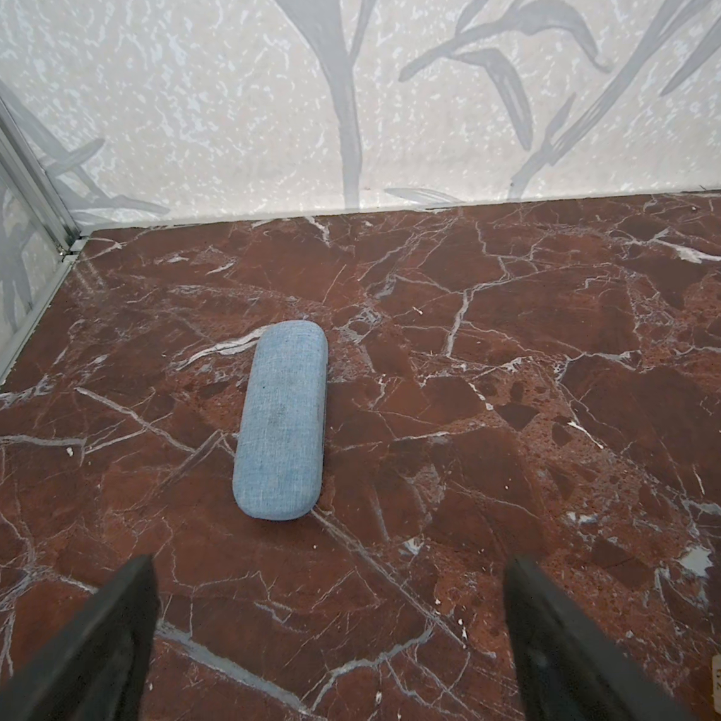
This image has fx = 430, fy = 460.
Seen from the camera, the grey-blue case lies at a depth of 305 millimetres.
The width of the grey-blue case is 61 millimetres.
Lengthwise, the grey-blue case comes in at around 154 millimetres.
